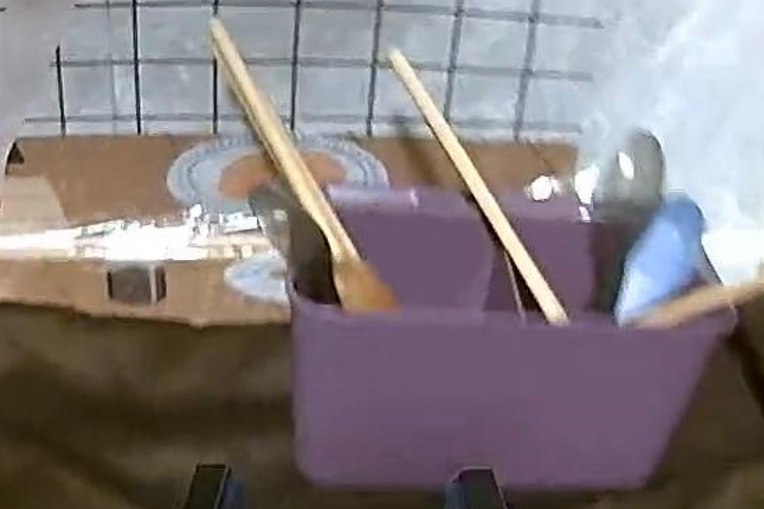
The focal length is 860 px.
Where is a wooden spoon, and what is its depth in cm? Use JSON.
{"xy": [346, 257], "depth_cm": 37.6}
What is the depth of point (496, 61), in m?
0.432
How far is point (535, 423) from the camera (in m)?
0.360
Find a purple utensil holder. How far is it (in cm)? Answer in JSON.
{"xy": [446, 383], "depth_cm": 34.6}
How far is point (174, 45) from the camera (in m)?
0.413
